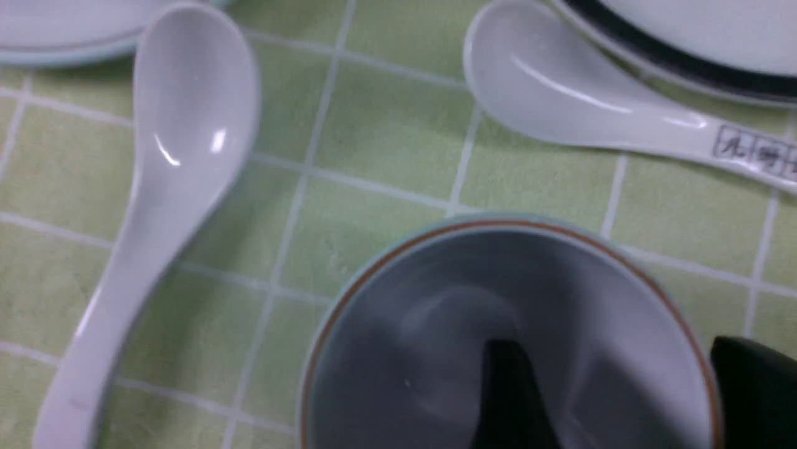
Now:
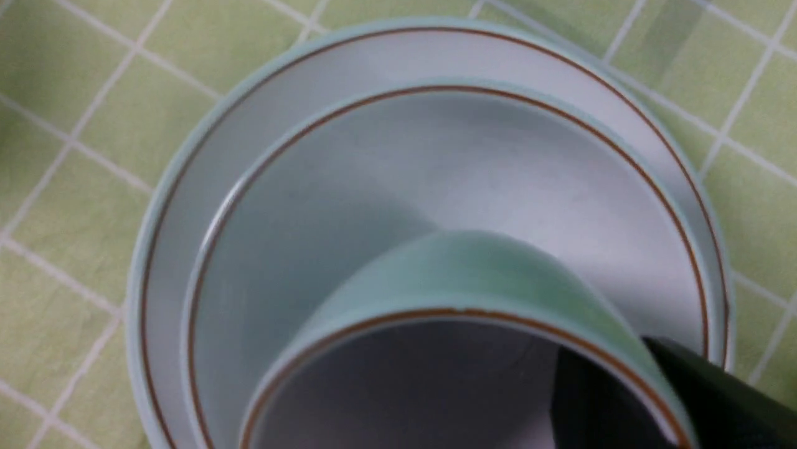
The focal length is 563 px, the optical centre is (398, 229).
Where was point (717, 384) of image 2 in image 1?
on the gripper
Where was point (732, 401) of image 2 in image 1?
on the gripper
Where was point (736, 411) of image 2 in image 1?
on the gripper
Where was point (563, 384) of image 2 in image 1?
on the gripper
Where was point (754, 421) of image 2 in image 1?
on the gripper
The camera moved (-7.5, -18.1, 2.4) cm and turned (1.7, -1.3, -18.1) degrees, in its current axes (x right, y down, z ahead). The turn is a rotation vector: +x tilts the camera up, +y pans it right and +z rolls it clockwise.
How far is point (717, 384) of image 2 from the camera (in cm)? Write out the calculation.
Same point in image 1: it moves with the camera, so can't triangulate
Estimated depth ≈ 9.8 cm
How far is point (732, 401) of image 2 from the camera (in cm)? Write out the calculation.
Same point in image 1: it moves with the camera, so can't triangulate
Estimated depth ≈ 9.3 cm
